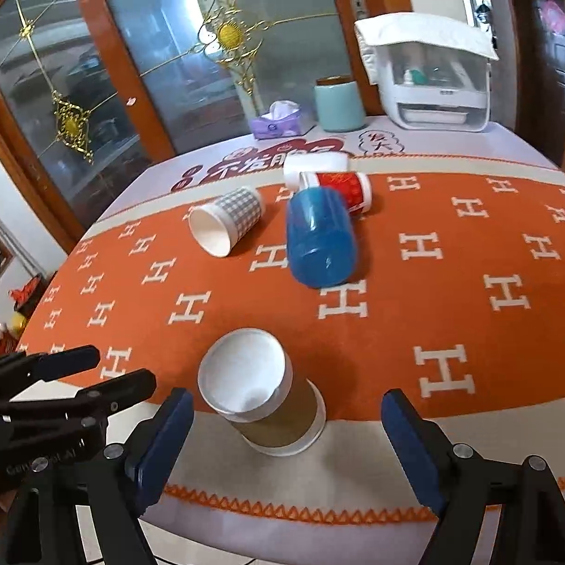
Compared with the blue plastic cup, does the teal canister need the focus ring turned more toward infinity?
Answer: Yes.
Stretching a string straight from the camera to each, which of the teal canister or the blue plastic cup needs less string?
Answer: The blue plastic cup.
